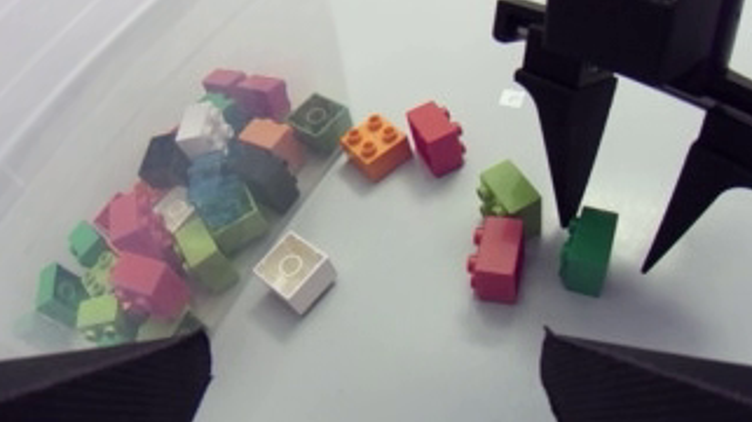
The orange brick at (376,146) is roughly 3.7 cm across.
Edge to edge, the white brick at (296,273) spans 3.9 cm.
The distance from the white brick at (296,273) to the crimson brick at (434,139) is 10.7 cm.
